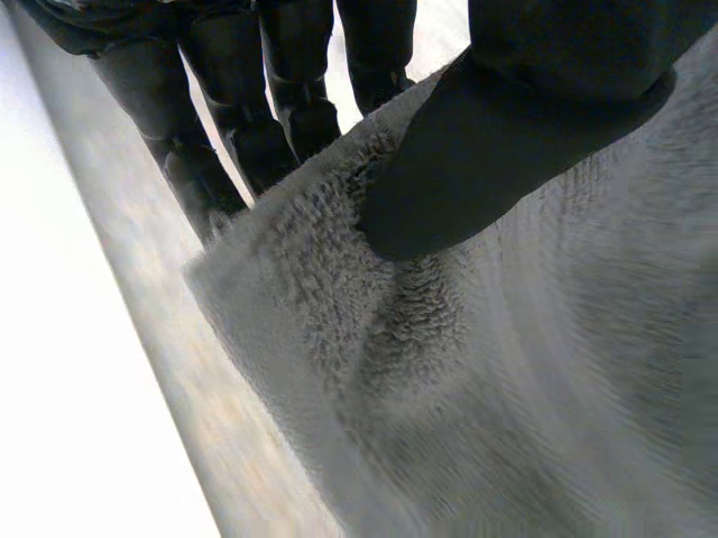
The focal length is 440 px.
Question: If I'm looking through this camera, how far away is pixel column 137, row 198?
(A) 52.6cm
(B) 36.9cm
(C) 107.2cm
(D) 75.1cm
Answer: D

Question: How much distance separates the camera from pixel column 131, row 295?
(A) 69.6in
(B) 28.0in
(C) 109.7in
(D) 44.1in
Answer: B

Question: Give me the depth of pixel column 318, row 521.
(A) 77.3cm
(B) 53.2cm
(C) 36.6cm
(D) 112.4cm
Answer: B

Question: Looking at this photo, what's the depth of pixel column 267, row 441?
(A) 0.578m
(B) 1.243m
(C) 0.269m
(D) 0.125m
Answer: A

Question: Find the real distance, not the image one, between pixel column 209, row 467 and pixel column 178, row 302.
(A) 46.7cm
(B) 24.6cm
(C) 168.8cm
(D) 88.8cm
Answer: B

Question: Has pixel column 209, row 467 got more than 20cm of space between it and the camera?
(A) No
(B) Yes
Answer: B

